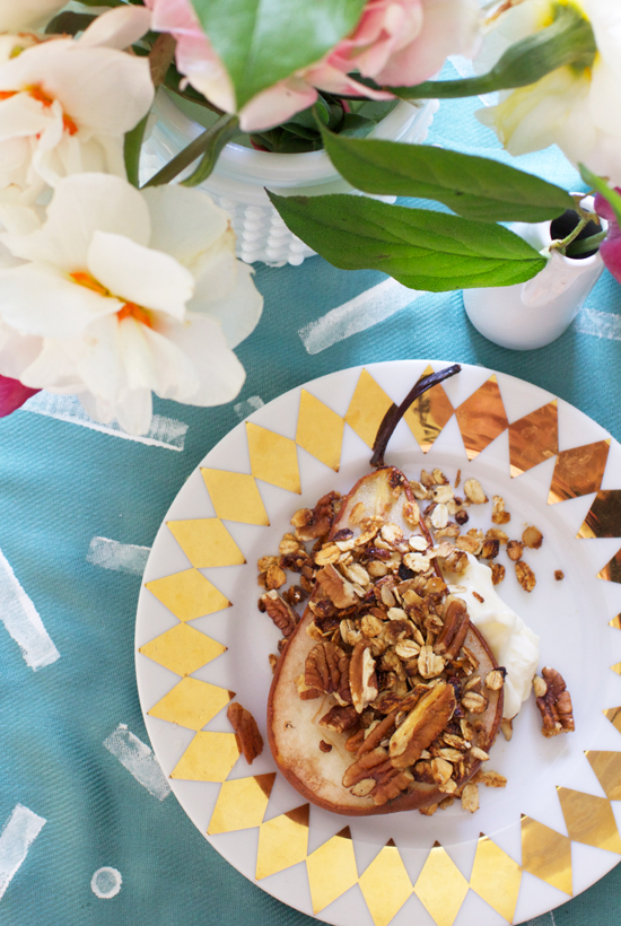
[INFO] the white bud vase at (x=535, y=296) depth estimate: 0.275 m
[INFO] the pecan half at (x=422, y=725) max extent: 0.027 m
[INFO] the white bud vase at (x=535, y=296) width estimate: 0.035 m
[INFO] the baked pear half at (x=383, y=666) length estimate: 0.100 m
